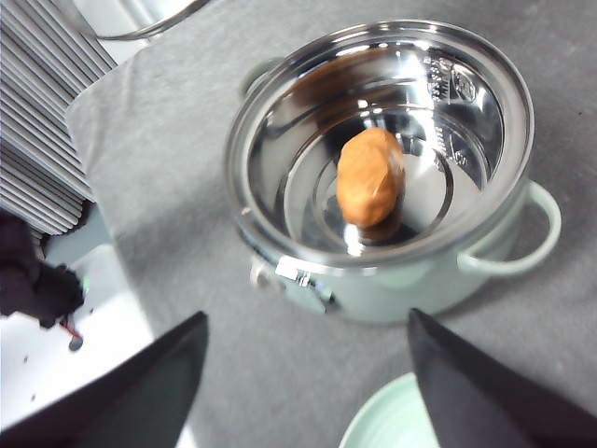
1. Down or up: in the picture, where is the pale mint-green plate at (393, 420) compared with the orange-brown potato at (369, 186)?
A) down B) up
A)
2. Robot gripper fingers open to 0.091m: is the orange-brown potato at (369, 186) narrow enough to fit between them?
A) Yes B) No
A)
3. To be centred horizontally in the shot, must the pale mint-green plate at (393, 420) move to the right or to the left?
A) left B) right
A)
